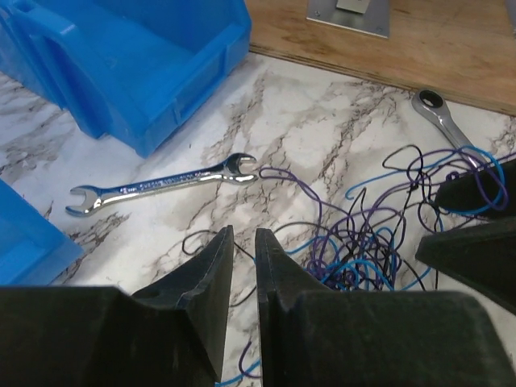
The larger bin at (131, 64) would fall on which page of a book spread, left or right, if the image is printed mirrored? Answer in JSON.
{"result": "right"}
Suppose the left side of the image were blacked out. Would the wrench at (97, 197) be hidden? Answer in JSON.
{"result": "yes"}
